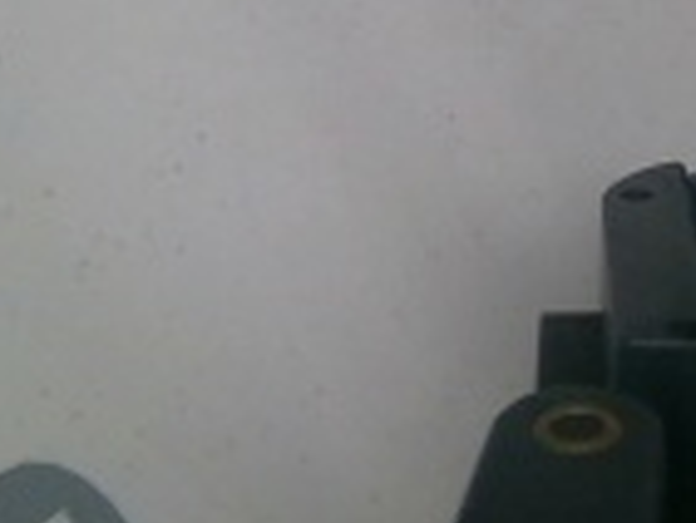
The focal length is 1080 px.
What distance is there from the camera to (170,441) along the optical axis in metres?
0.119

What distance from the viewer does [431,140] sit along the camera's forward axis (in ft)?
0.395

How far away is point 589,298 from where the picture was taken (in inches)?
4.32

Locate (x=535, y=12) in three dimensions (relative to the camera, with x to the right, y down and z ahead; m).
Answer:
(0.021, -0.029, 0.121)

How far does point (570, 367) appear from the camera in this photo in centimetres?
8.4

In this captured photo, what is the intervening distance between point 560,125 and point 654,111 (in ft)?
0.035

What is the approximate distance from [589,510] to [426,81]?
6.9 cm

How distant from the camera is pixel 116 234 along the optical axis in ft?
0.410

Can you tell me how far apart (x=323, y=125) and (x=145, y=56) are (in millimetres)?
22

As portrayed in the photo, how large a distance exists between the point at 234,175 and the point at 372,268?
0.062ft

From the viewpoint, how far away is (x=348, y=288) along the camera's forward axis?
119 millimetres

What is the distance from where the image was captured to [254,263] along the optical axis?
121 mm

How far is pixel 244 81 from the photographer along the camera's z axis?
126mm

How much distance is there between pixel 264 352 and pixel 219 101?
0.029 m

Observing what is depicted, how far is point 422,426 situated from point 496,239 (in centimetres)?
2.1

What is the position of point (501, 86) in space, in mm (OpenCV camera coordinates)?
(17, -20, 120)

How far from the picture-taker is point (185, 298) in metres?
0.122

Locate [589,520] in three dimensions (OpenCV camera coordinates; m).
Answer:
(0.014, 0.015, 0.062)
